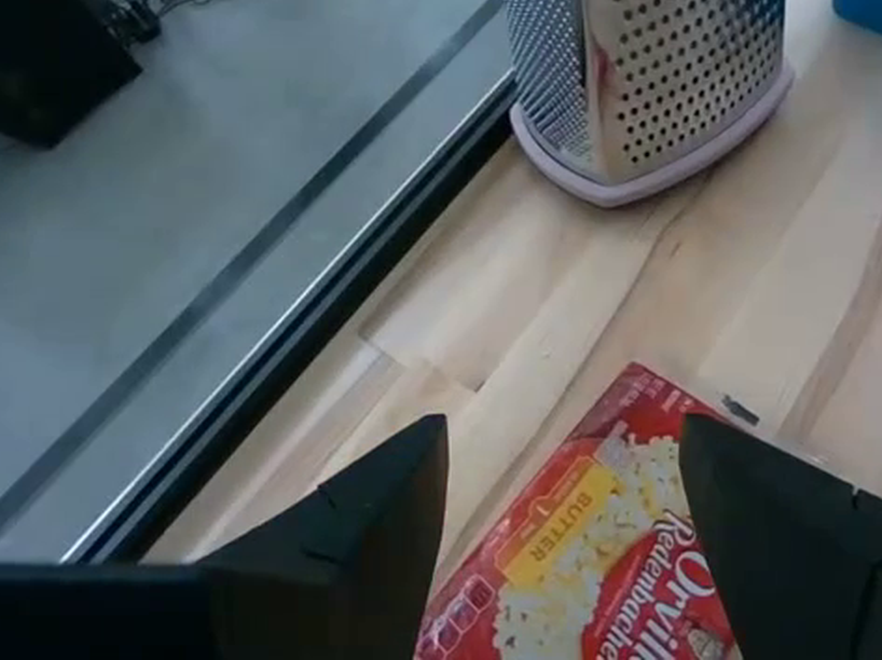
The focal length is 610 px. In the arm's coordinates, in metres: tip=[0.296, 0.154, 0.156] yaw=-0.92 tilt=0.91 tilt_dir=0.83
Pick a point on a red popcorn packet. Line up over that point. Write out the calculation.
Red popcorn packet: at (610, 549)
Spot straight below the gripper: (629, 571)
Gap right in the image ≈ -0.008 m
Gap up in the image ≈ 0.008 m
Image right, in the arm's axes = (cos(yaw), sin(yaw)) = (cos(-0.92), sin(-0.92)) = (0.606, -0.796)
Image up, in the arm's axes = (-sin(yaw), cos(yaw)) = (0.796, 0.606)
Move = gap right * image right + gap up * image up = -0.008 * (0.606, -0.796) + 0.008 * (0.796, 0.606) = (0.002, 0.011) m
Target = tip + move = (0.296, 0.154) + (0.002, 0.011) = (0.298, 0.165) m
Distance to move = sqrt(0.002^2 + 0.011^2) = 0.011 m
Lined up before moving (within 0.02 m)? 0.011 < 0.02, so yes
